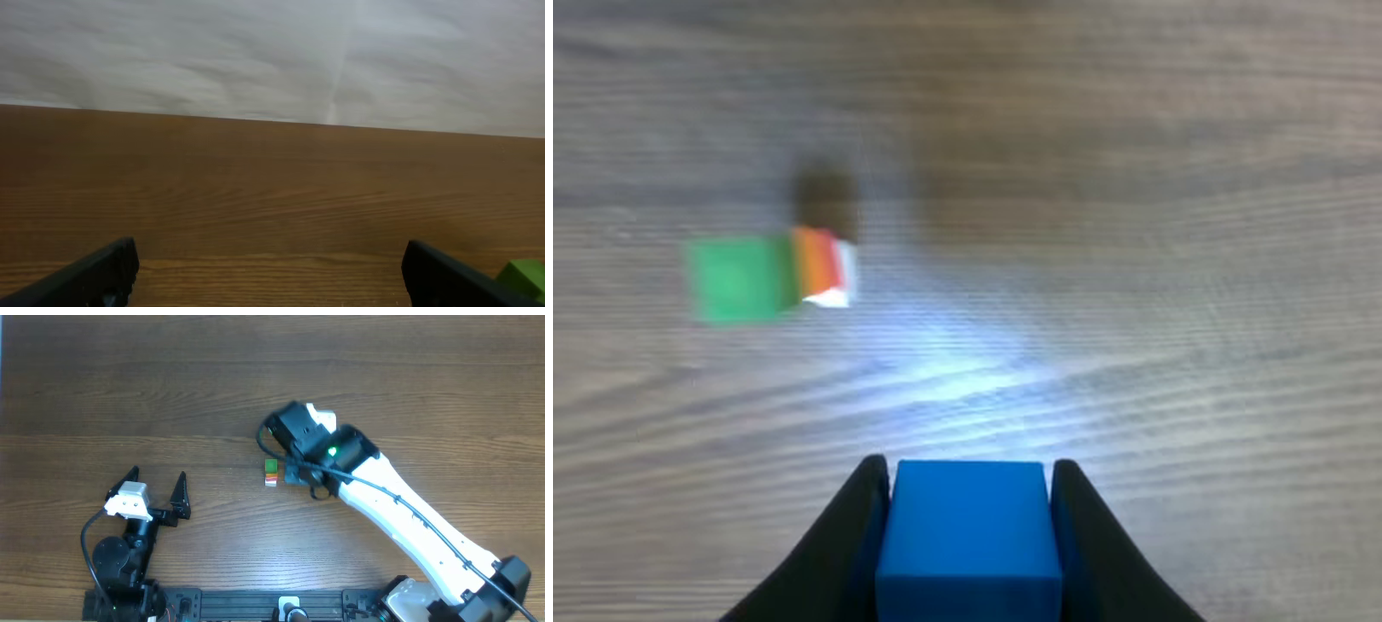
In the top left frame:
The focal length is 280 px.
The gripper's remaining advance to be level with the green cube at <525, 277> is 8.7 cm.
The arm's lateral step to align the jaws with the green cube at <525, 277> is 19.2 cm to the right.
